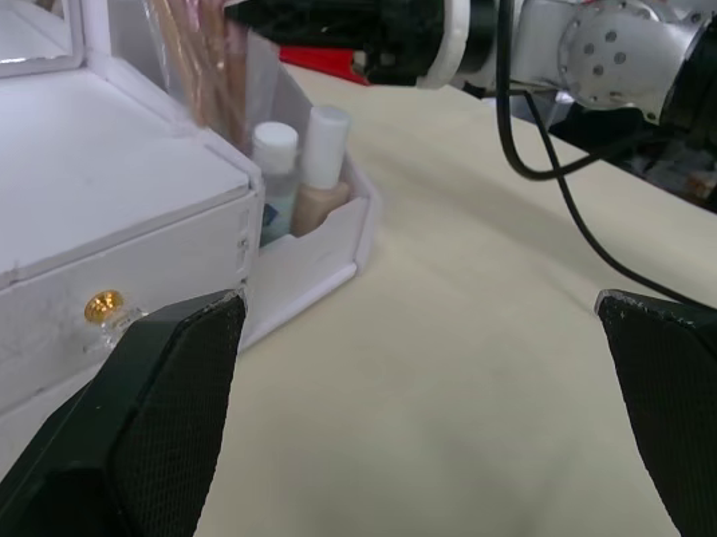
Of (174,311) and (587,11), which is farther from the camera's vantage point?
(587,11)

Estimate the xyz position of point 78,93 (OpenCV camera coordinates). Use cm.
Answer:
(-13.4, -8.4, 25.6)

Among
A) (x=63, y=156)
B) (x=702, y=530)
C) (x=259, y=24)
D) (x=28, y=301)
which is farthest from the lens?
(x=259, y=24)

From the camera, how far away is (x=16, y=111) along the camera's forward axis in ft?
0.763

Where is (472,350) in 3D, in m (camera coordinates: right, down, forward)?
(0.074, 0.053, 0.347)

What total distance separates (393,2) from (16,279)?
0.209m

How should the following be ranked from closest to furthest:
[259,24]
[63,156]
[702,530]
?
[702,530] < [63,156] < [259,24]

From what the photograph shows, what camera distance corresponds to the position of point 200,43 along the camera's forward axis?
0.256 metres

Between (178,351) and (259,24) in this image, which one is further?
(259,24)

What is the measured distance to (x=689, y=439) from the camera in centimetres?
7.3

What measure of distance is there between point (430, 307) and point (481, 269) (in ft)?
0.228

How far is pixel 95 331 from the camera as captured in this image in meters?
0.199

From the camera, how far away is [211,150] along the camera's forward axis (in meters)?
0.242

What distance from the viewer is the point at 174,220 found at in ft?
0.674

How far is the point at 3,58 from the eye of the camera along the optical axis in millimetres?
251

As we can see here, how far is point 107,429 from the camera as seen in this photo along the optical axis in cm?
6.0

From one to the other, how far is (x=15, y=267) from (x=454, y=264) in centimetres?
31.0

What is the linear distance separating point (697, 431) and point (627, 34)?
251mm

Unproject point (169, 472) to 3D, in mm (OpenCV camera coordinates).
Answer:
(-24, 26, 69)

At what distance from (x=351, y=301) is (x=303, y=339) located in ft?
0.164

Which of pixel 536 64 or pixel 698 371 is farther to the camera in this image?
pixel 536 64

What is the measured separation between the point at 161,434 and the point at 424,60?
0.256 m

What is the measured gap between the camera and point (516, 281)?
0.415m
